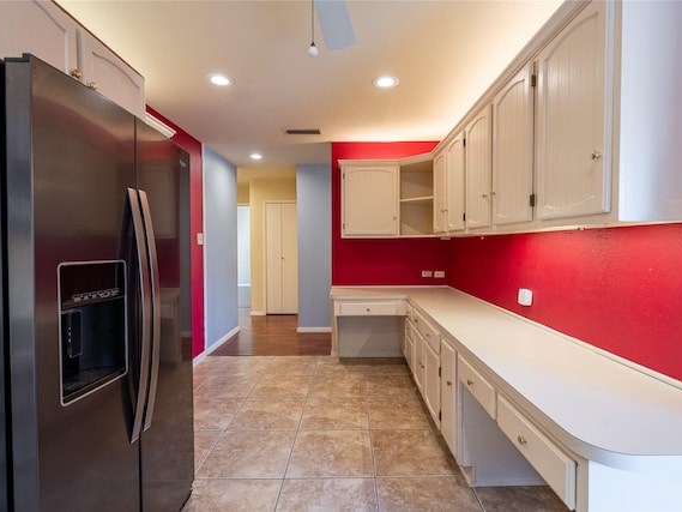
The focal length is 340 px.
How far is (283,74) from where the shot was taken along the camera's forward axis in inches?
94.1

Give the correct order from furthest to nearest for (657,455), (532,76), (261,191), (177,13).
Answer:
(261,191) > (177,13) > (532,76) > (657,455)

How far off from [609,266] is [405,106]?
2068mm

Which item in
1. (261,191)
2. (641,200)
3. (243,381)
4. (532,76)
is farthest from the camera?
(261,191)

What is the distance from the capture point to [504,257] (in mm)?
2444

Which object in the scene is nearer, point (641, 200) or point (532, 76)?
point (641, 200)

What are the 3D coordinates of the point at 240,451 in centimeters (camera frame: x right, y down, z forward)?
(-65, 126, 222)

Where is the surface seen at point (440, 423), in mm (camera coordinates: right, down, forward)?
(635, 1066, 2143)

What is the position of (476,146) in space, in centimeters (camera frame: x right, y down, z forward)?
(88, -71, 218)

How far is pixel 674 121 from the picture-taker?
3.31 feet

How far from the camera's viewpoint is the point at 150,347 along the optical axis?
1316 mm

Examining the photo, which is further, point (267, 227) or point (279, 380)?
point (267, 227)

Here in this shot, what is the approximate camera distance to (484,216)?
205cm

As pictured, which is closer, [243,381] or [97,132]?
[97,132]

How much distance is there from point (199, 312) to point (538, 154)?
147 inches

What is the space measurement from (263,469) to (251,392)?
110cm

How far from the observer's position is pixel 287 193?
6.29m

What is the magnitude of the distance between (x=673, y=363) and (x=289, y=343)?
157 inches

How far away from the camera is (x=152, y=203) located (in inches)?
55.8

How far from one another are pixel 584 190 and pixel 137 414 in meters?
1.79

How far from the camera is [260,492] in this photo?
1.85 meters

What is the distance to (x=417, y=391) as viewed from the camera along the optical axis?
3027mm

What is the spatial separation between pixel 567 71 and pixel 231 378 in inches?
137
